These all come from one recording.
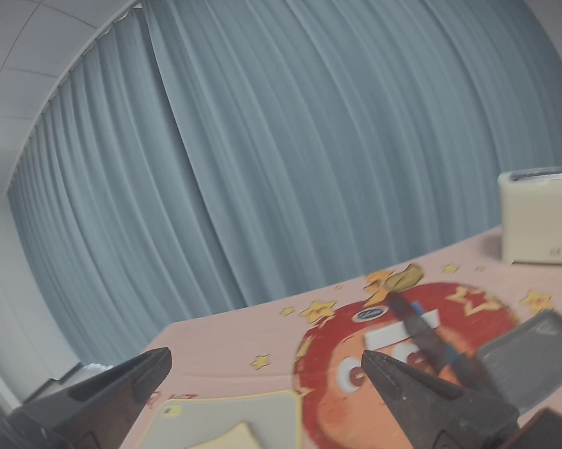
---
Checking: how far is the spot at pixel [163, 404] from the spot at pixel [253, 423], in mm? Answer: about 194 mm
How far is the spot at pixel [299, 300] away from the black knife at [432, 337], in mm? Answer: about 343 mm
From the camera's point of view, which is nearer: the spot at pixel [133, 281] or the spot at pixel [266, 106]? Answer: the spot at pixel [266, 106]
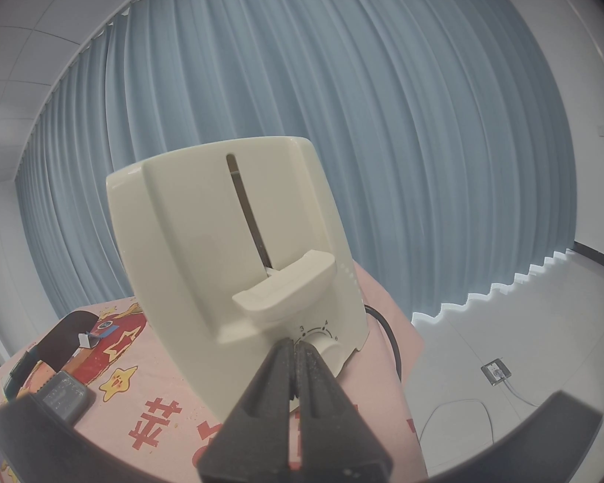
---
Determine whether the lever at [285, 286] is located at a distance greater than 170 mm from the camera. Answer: no
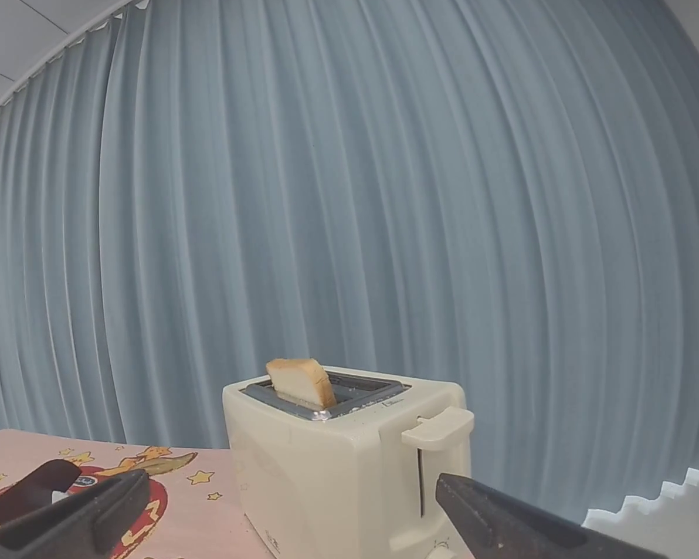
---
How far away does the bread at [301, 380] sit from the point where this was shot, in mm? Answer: about 212 mm
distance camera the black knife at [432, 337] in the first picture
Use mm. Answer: about 178 mm
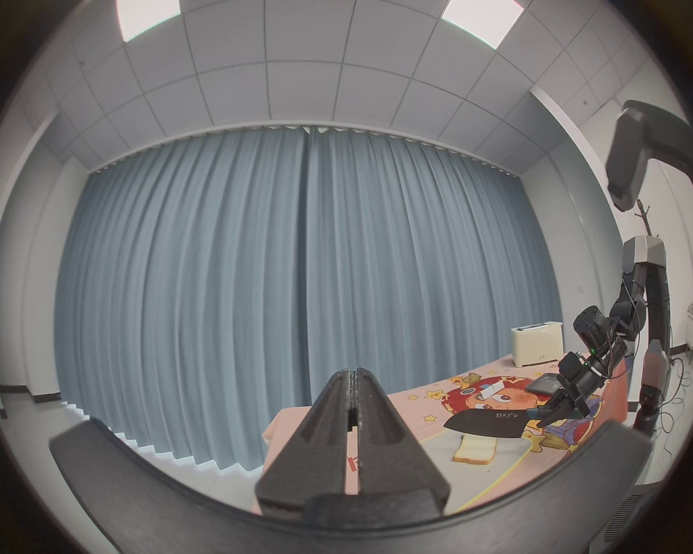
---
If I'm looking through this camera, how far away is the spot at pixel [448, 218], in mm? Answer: about 1528 mm
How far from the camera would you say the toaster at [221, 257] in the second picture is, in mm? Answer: about 78 mm
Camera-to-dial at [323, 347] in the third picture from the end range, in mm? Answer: about 94 mm
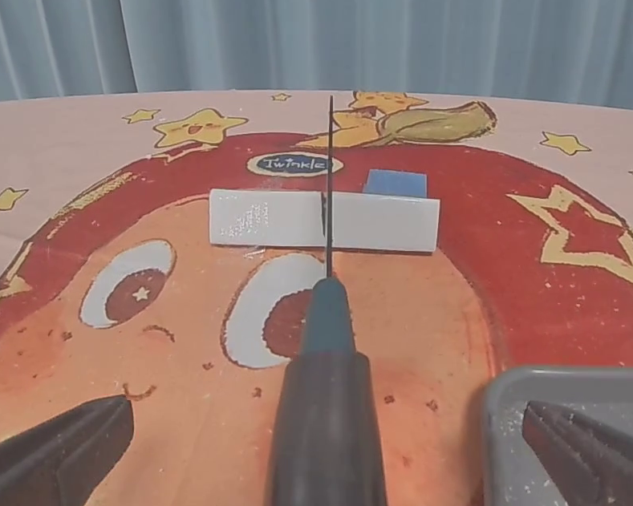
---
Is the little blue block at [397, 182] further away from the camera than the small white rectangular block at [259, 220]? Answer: yes
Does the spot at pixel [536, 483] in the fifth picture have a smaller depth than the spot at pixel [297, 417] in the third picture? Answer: yes
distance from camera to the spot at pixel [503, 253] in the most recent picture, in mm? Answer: about 202 mm
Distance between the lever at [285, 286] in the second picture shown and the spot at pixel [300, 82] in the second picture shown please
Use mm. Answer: about 976 mm
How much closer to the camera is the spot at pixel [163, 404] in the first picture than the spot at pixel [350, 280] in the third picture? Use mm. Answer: 720 mm
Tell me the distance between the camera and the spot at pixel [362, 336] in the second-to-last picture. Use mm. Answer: about 1159 mm
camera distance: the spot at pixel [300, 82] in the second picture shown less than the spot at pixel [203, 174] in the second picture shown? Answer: no
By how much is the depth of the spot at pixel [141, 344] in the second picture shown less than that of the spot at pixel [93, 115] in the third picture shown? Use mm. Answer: 865 mm
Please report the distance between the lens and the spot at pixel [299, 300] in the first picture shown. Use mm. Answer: about 490 mm
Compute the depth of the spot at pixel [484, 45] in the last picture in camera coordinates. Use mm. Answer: about 753 mm
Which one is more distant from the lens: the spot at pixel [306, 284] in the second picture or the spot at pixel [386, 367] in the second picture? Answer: the spot at pixel [386, 367] in the second picture
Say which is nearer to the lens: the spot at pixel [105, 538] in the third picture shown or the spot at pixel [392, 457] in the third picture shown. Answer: the spot at pixel [105, 538] in the third picture shown
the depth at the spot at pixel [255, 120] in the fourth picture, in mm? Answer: about 1399 mm
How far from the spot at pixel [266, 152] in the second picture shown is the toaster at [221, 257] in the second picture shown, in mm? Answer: about 57 mm
